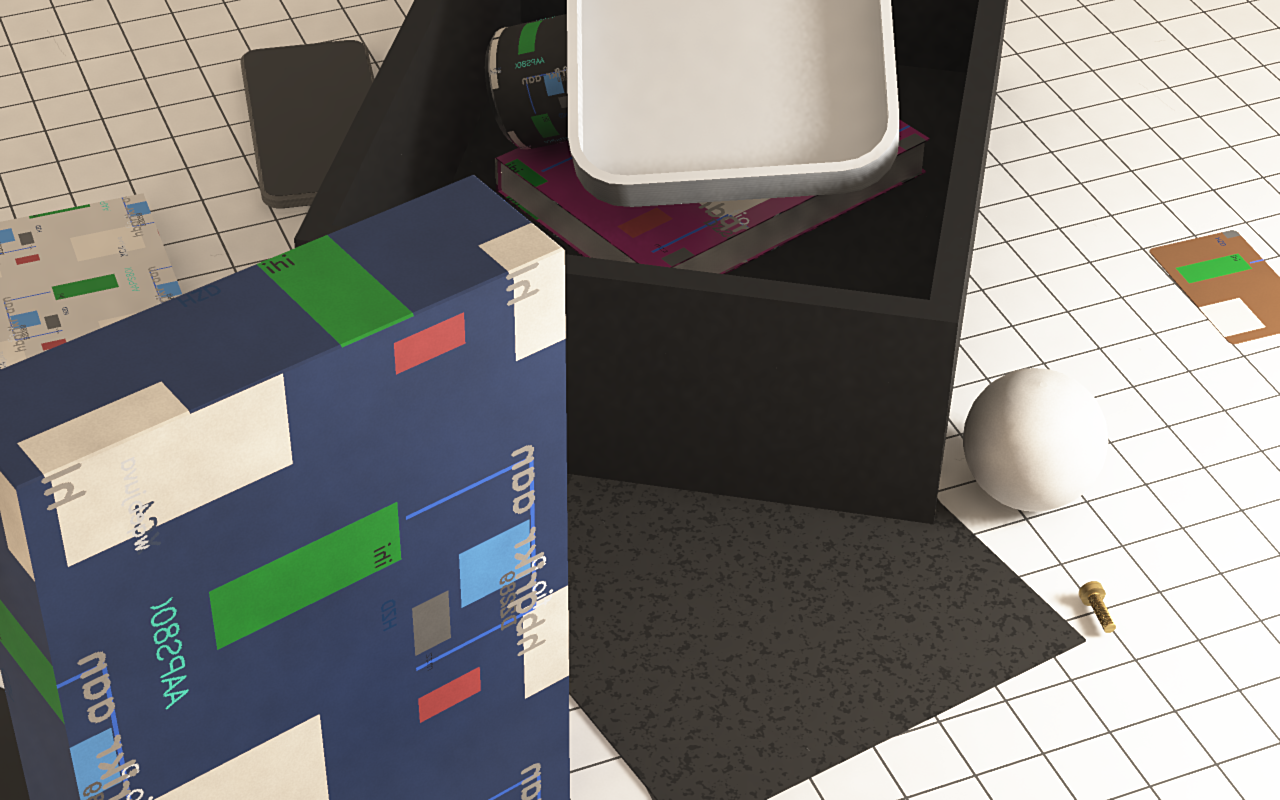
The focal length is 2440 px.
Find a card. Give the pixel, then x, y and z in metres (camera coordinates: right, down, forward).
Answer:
[1226,284], at (0.308, -0.061, 1.282)

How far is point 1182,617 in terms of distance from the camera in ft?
3.594

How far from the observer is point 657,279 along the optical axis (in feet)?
3.547

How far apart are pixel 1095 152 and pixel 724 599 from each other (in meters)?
0.421

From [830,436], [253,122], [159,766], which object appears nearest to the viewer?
[159,766]

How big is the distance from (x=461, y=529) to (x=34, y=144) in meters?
0.602

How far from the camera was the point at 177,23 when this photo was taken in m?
1.468

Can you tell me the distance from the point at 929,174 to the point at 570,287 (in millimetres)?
331

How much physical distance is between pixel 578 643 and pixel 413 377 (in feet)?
0.966

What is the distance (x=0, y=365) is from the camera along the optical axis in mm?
1200

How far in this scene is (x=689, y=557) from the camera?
1.119m

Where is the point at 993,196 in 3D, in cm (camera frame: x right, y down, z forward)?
(19.4, -11.2, 134.1)

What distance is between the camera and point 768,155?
1.204 meters

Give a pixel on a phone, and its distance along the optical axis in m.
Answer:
(302, 113), 1.381 m

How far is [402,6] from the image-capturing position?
1.486m

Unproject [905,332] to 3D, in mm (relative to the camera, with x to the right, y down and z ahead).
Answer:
(116, -30, 1069)

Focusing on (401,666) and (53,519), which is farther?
(401,666)

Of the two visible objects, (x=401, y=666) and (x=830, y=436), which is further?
(x=830, y=436)

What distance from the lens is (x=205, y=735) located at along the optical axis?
842 millimetres
